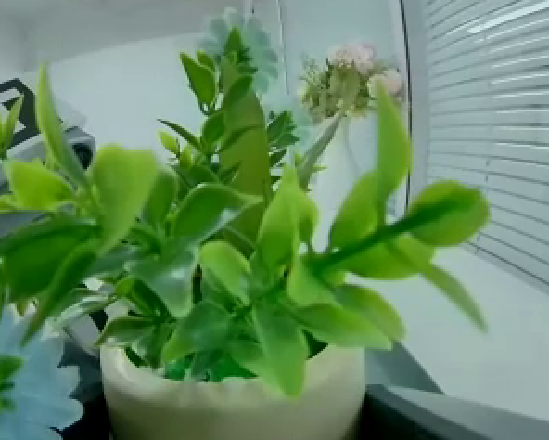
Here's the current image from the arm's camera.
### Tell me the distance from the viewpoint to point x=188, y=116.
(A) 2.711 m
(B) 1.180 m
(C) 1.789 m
(A)

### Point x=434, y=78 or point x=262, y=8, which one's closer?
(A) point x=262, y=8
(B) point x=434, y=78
(B)

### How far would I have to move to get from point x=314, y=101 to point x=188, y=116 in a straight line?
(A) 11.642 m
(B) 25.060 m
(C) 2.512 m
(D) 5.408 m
(C)

